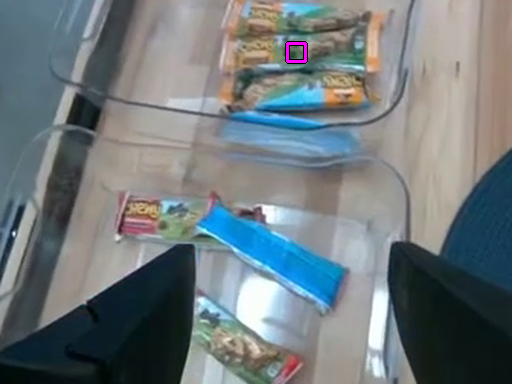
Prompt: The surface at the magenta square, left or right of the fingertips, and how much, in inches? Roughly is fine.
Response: Right 1 in.

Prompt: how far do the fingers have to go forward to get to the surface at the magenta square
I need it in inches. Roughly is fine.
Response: 13 in.

